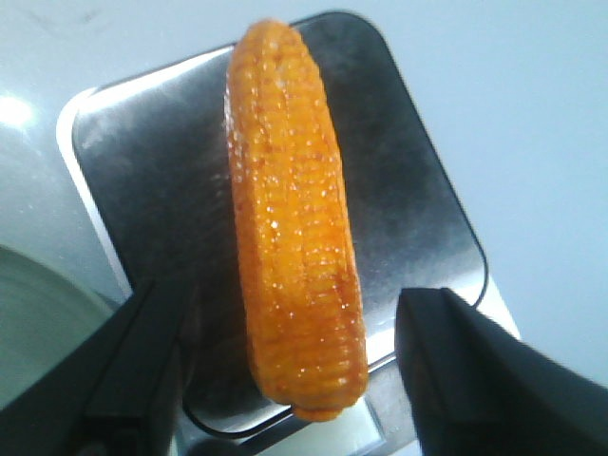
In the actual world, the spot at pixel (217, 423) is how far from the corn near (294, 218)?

8.3 cm

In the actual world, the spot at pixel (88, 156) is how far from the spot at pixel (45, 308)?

6.5 cm

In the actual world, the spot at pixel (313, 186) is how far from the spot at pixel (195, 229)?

5.5 cm

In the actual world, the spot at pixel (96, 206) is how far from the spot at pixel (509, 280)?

19.9 cm

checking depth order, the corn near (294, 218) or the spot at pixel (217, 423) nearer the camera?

the corn near (294, 218)

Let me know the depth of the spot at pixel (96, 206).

17.4 cm

